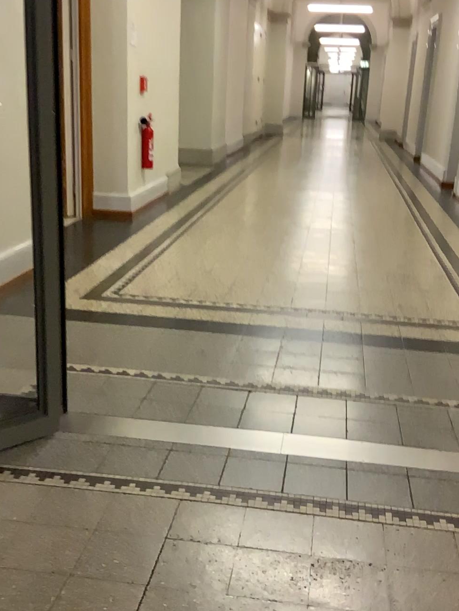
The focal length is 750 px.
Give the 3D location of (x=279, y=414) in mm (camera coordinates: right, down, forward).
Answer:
(196, 425, 2938)

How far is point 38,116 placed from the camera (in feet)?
7.77

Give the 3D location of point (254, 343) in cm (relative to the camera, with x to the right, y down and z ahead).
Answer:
(13, 19, 375)

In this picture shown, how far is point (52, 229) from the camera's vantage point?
247 cm

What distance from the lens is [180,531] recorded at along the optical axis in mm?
2132

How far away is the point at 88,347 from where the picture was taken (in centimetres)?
361

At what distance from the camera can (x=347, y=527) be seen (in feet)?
7.17

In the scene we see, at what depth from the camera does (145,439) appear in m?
2.68

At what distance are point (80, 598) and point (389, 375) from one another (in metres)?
1.94

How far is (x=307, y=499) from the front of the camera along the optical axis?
7.65ft

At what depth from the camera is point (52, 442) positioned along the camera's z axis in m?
2.61

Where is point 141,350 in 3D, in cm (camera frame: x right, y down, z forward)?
(-42, 21, 358)

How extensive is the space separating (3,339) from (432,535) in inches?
78.7

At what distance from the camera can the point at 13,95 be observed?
4.28m
